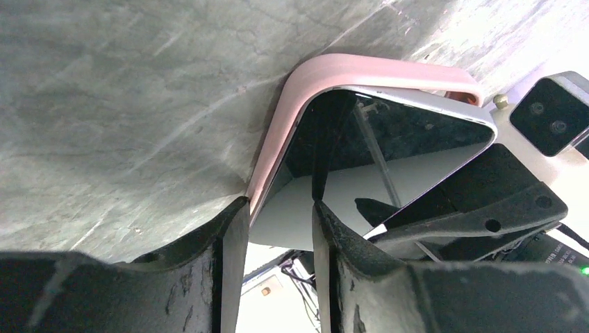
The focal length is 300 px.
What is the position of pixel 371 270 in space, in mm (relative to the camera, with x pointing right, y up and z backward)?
(17, -22, -64)

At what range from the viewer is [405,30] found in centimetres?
11.6

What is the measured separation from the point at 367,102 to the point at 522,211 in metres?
0.141

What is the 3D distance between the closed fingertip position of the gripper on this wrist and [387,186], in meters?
0.054

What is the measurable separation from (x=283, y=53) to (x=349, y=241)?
0.058 meters

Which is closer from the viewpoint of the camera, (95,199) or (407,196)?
(95,199)

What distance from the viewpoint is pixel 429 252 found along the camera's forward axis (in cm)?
18.4

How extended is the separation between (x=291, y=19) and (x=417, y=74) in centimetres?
5.1

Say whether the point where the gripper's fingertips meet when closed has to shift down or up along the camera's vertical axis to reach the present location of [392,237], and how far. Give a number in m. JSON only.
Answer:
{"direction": "down", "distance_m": 0.021}

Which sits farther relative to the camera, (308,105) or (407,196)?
(407,196)

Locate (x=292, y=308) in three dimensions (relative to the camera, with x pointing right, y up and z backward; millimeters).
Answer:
(-7, -545, -1163)

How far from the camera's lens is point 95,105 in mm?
60

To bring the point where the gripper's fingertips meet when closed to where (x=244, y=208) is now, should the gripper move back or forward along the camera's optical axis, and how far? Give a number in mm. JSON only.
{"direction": "back", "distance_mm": 22}

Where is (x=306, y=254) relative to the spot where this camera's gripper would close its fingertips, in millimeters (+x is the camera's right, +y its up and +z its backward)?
(39, -204, -616)

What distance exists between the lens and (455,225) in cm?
16.9

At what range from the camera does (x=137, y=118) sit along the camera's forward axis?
0.230 ft

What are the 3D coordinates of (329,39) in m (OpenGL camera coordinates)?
(0.011, 0.039, -0.091)

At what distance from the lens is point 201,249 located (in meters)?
0.082

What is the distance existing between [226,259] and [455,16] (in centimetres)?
14.3

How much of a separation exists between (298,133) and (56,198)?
0.070 metres

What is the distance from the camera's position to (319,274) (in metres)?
0.107

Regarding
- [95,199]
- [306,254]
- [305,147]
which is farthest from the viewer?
[306,254]

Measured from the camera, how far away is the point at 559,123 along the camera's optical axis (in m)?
0.192

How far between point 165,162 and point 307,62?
53 millimetres

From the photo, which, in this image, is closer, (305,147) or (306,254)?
(305,147)

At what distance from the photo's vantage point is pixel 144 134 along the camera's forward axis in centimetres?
7.6

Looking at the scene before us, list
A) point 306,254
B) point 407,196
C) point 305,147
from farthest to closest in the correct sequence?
1. point 306,254
2. point 407,196
3. point 305,147
